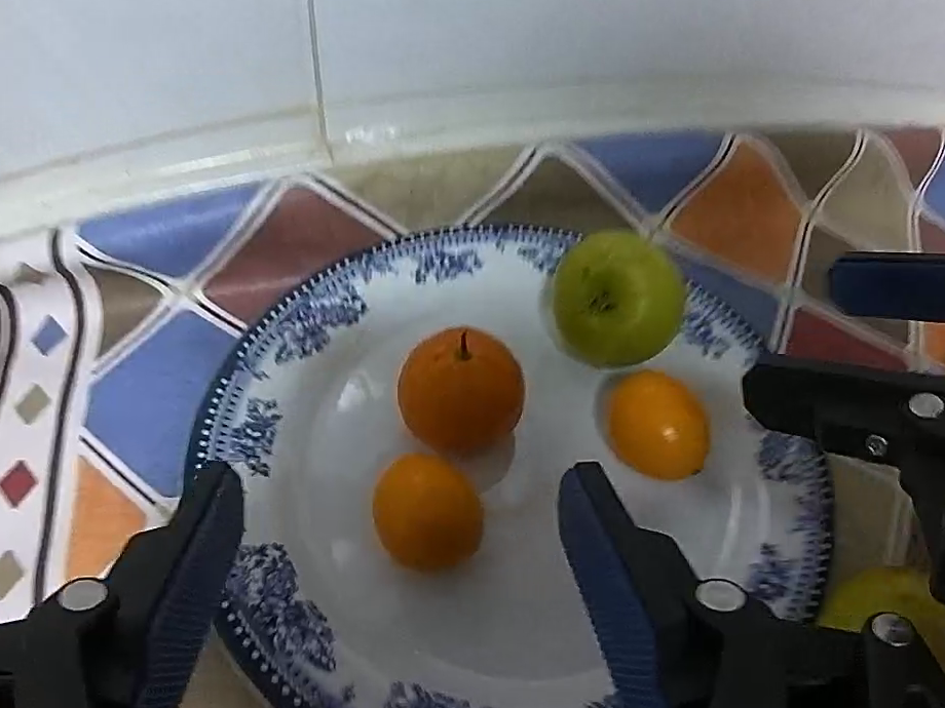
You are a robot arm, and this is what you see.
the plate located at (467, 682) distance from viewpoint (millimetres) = 151
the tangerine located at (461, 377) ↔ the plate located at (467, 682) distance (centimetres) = 9.0
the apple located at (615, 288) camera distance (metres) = 0.205
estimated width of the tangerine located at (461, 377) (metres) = 0.040
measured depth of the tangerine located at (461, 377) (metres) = 0.189
